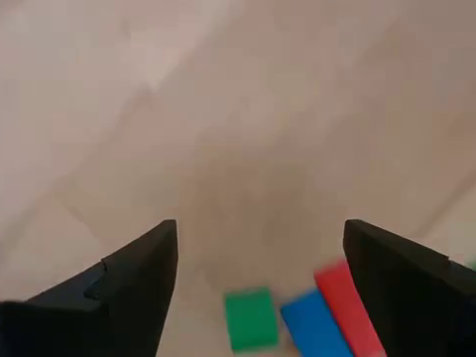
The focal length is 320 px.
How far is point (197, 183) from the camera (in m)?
0.20
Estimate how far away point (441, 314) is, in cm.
6.5
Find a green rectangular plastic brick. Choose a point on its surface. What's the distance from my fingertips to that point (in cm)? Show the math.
Where the fingertips would meet: at (258, 237), depth ≈ 11.0 cm
Green rectangular plastic brick: at (251, 316), depth ≈ 21.0 cm
Forward = object depth − fingertip depth = 21.0 − 11.0 = 10.0 cm
Right of the fingertips ≈ 0.5 cm
Down from the fingertips ≈ 7.0 cm
Total distance = √(forward² + right² + down²) = √(10.0² + 0.5² + 7.0²) = 12.2 cm
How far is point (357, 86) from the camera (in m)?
0.20
